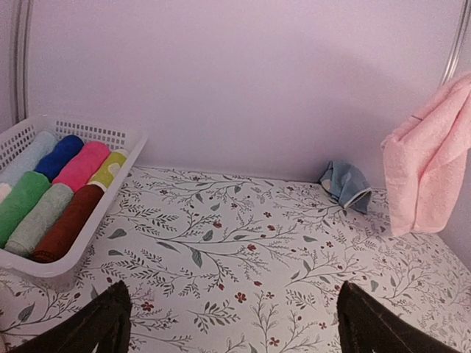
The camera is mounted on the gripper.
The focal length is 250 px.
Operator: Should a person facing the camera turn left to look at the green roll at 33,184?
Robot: no
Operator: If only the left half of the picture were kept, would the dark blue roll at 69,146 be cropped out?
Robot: no
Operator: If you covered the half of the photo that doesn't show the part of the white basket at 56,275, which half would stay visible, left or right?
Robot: left
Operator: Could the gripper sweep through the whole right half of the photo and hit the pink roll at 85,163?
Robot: no
